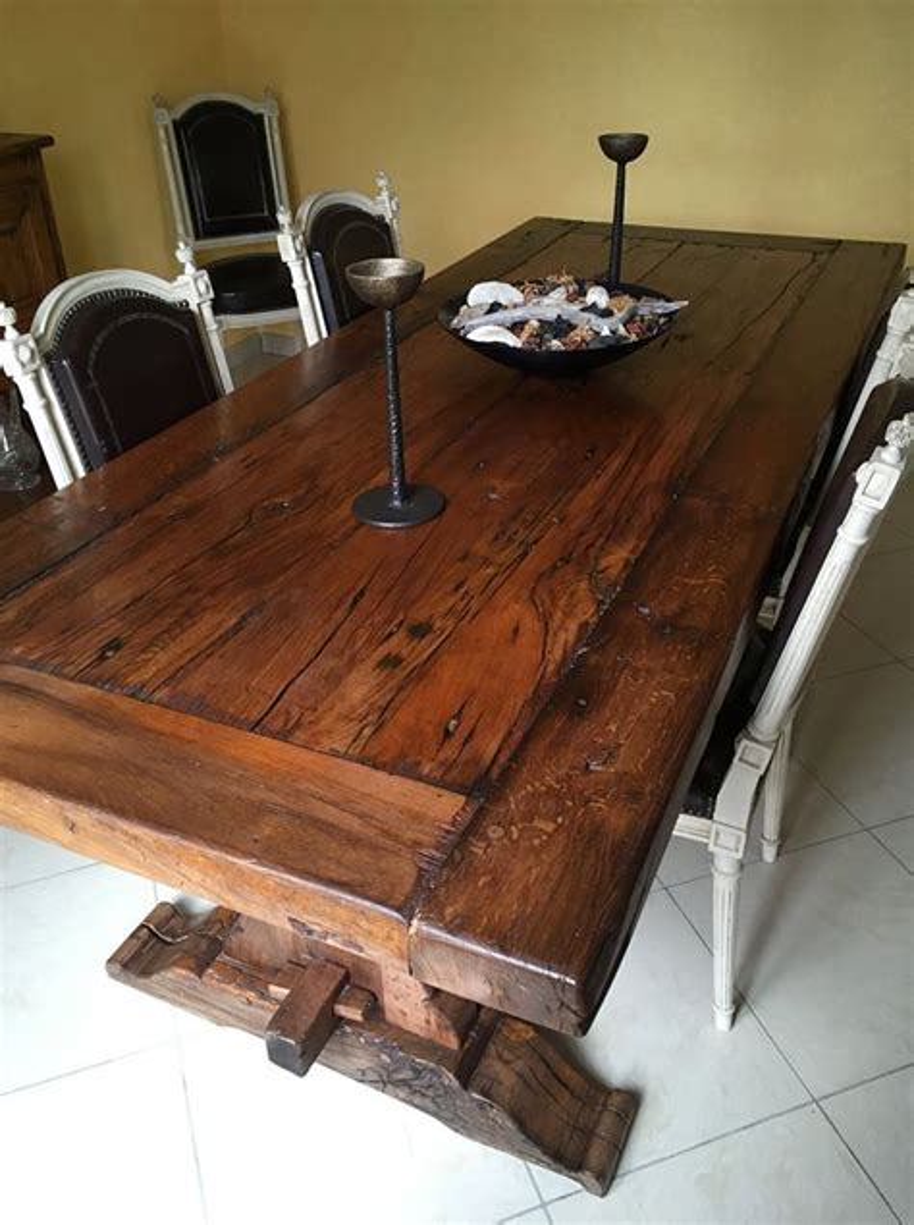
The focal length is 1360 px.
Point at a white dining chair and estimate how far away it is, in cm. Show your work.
Location: (236, 207)
Edges: (197, 95), (309, 344)
Span in the image = sqrt((309 - 197)^2 + (344 - 95)^2) = 273 px
True span ≈ 89.2 cm
Distance = focal length * true span / span in the image = 1360 * 89.2 / 273 = 444.4 cm
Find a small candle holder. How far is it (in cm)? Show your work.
Location: (398, 489)
Edges: (384, 259), (400, 525)
Span in the image = sqrt((400 - 384)^2 + (525 - 259)^2) = 266 px
True span ≈ 40.6 cm
Distance = focal length * true span / span in the image = 1360 * 40.6 / 266 = 207.6 cm
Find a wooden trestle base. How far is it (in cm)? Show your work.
Location: (375, 1050)
Edges: (132, 934), (621, 1139)
Span in the image = sqrt((621 - 132)^2 + (1139 - 934)^2) = 530 px
True span ≈ 80.5 cm
Distance = focal length * true span / span in the image = 1360 * 80.5 / 530 = 206.6 cm
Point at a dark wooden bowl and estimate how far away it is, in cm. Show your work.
Location: (556, 357)
Edges: (446, 330), (672, 326)
Span in the image = sqrt((672 - 446)^2 + (330 - 326)^2) = 226 px
True span ≈ 39.4 cm
Distance = focal length * true span / span in the image = 1360 * 39.4 / 226 = 237.1 cm
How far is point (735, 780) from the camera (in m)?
2.12
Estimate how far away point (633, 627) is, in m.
1.83
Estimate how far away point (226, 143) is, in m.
4.48
